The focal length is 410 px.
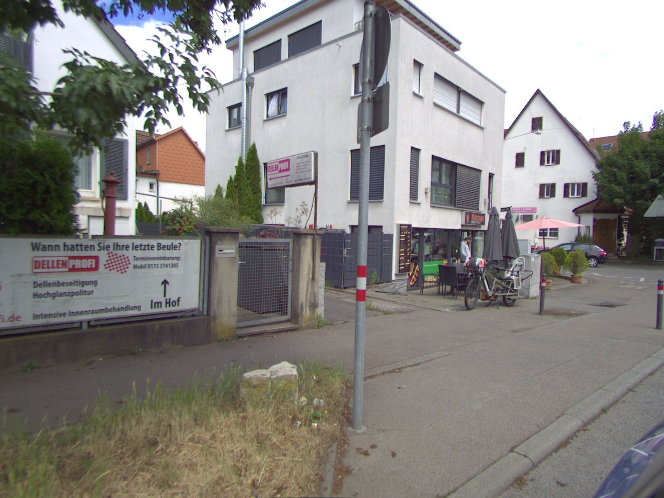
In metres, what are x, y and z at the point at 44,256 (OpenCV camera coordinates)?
(-3.06, 0.08, 4.25)

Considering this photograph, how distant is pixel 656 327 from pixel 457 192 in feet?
30.5

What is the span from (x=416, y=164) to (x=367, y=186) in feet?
5.95

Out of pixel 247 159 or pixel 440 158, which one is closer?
pixel 440 158

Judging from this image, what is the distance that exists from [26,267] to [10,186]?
0.81 meters

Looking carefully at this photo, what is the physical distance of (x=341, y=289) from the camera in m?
10.9

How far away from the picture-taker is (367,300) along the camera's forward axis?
347 inches

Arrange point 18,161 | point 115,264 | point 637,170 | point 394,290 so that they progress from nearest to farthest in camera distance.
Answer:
point 18,161, point 115,264, point 394,290, point 637,170

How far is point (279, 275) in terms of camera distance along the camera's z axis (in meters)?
6.36

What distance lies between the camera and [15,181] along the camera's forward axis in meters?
4.05

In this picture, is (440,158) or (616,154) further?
(616,154)

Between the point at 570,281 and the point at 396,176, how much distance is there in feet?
29.1

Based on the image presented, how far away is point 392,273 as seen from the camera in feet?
41.6

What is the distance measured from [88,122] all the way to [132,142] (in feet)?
28.1

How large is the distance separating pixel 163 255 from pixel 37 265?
4.31ft

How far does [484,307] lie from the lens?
9398 millimetres

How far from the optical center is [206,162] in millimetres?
19757

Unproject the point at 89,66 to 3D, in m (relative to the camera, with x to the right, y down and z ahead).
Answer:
(-0.99, -0.72, 1.63)

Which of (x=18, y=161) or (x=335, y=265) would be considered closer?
(x=18, y=161)

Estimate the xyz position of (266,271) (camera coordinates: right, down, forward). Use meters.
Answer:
(-1.12, 0.37, 6.96)

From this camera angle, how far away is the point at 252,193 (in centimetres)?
1597

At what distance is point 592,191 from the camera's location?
31100 mm

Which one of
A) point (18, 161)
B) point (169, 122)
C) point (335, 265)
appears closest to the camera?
point (169, 122)
